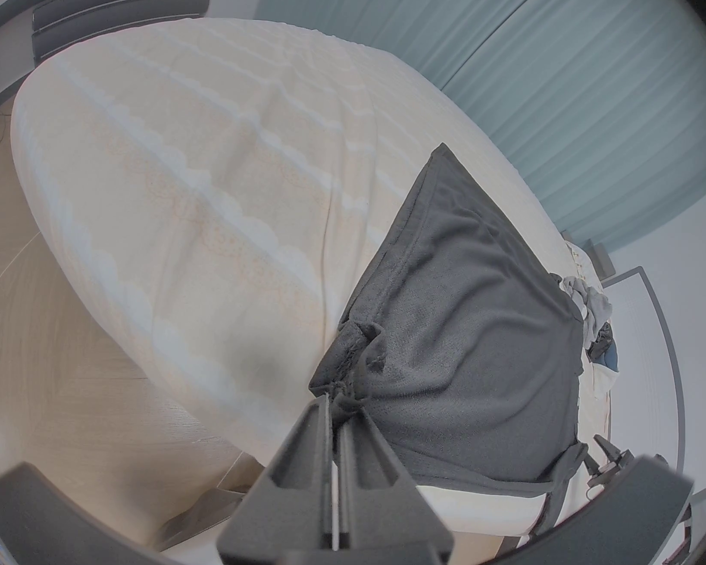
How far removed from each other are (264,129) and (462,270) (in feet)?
0.712

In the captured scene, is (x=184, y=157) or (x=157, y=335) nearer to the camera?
(x=157, y=335)

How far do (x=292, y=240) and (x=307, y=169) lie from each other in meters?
0.070

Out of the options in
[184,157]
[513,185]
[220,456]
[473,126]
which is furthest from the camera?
[473,126]

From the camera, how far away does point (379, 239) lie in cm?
17.1

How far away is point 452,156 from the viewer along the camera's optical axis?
331 millimetres

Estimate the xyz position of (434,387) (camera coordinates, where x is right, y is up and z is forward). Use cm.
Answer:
(5.5, -6.9, 13.6)

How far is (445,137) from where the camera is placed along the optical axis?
16.06 inches

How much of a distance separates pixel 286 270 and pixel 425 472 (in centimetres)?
16.0

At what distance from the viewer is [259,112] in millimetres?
162

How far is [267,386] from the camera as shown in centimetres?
10.1

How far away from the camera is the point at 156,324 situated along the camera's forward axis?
84 millimetres

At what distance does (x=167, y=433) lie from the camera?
0.308 metres

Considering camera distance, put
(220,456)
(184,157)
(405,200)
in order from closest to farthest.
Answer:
(184,157), (405,200), (220,456)

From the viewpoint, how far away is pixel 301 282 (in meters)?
0.126

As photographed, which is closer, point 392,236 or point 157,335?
point 157,335

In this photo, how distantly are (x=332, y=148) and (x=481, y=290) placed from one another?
0.661ft

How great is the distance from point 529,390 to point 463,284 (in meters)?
0.162

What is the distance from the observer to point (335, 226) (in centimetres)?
15.3

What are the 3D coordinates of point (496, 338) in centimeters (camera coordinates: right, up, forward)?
(14.5, -5.5, 20.0)

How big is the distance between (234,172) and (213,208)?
3.4 centimetres

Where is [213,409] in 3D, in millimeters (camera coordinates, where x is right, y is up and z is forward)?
(-71, -65, 91)
